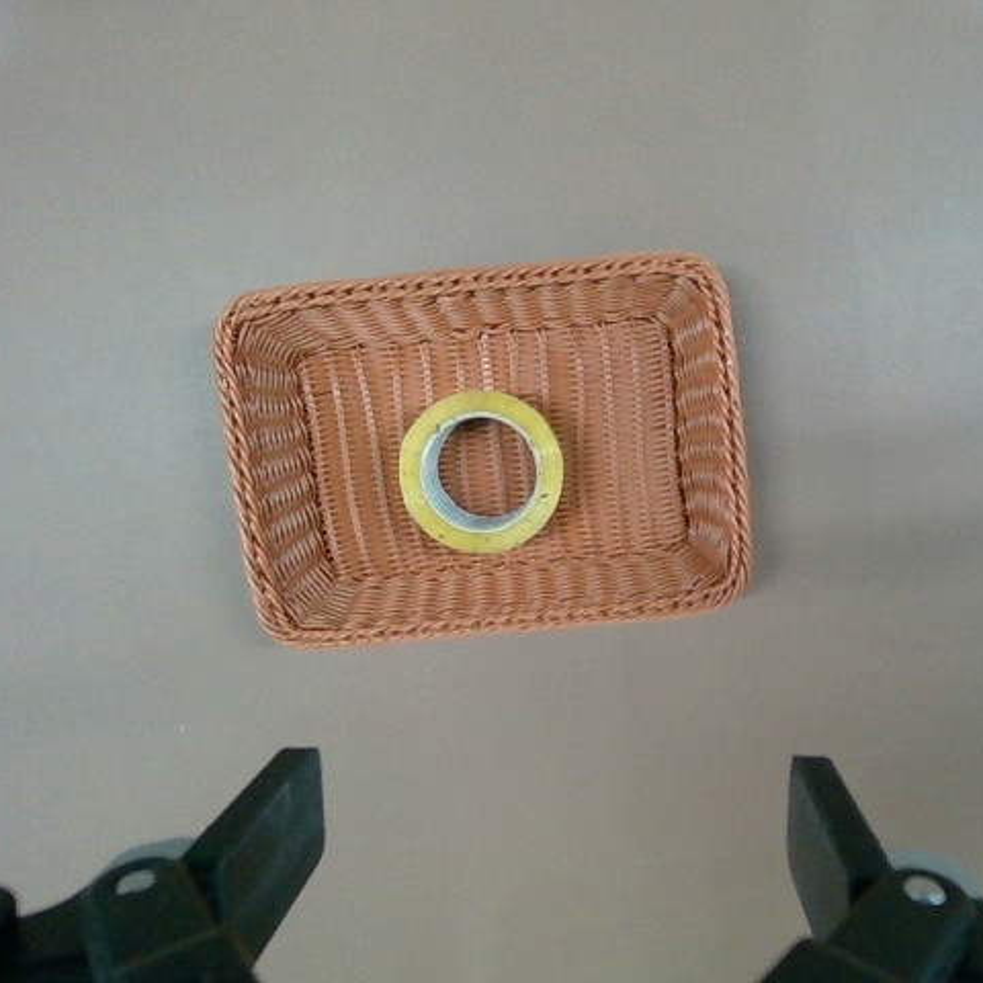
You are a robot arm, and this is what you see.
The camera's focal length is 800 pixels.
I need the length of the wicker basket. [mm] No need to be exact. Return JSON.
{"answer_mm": 344}
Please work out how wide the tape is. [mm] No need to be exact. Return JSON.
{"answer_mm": 110}
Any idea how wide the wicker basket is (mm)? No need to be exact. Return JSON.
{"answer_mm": 241}
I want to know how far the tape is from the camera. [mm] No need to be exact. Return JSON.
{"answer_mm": 545}
